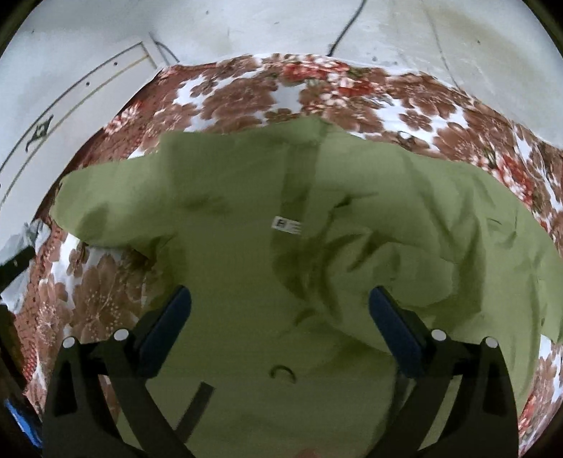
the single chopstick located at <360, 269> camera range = Single chopstick not visible
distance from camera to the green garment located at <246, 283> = 25.9 centimetres
